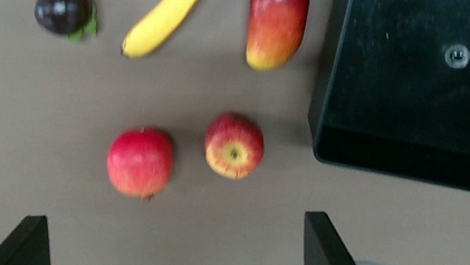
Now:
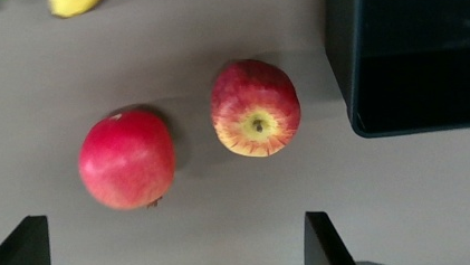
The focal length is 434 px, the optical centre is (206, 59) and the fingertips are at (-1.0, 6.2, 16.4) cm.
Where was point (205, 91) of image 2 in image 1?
[203, 128]
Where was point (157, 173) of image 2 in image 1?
[160, 173]
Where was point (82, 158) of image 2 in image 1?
[111, 151]
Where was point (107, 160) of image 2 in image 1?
[129, 155]
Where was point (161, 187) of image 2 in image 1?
[159, 184]
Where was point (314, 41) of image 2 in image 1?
[282, 111]
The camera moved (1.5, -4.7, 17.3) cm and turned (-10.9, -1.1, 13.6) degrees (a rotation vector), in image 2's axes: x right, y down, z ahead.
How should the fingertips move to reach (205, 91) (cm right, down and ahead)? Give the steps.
Match in image 1: (203, 128)
Lens distortion: small
Corrected for the turn = (203, 128) rotated by (10.9, 1.1, -13.6) degrees = (218, 43)
Parallax in y = 43 - 91 = -48 px
Pixels from centre = 43 - 59 = -16 px
Depth = (focal length * move down - pixels from centre * move ahead) / parallax = (434 * (-4.7) - (-16) * 17.3) / (-48) = (-2039.8 - (-276.8)) / (-48) = -1763 / (-48) = 36.7 cm
Right of the camera = (x - centre x) * depth / focal length = (205 - 206) * 36.7 / 434 = -0.1 cm
Down from the camera = (y - centre y) * depth / focal length = (91 - 59) * 36.7 / 434 = 2.7 cm
Offset = (right, down, depth) - fingertips = (-0.1, 2.7, 36.7) - (-1.0, 6.2, 16.4) = (0.9, -3.5, 20.3) cm
Between the fingers? no
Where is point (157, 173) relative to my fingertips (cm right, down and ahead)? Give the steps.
Match in image 1: (160, 173)
Lens distortion: small
Corrected for the turn = (160, 173) rotated by (10.9, 1.1, -13.6) degrees = (187, 95)
Parallax in y = 95 - 173 = -78 px
Pixels from centre = 95 - 59 = 36 px
Depth = (focal length * move down - pixels from centre * move ahead) / parallax = (434 * (-4.7) - 36 * 17.3) / (-78) = (-2039.8 - 622.8) / (-78) = -2662.6 / (-78) = 34.1 cm
Right of the camera = (x - centre x) * depth / focal length = (157 - 206) * 34.1 / 434 = -3.9 cm
Down from the camera = (y - centre y) * depth / focal length = (173 - 59) * 34.1 / 434 = 9.0 cm
Offset = (right, down, depth) - fingertips = (-3.9, 9.0, 34.1) - (-1.0, 6.2, 16.4) = (-2.9, 2.8, 17.7) cm
Between the fingers? no
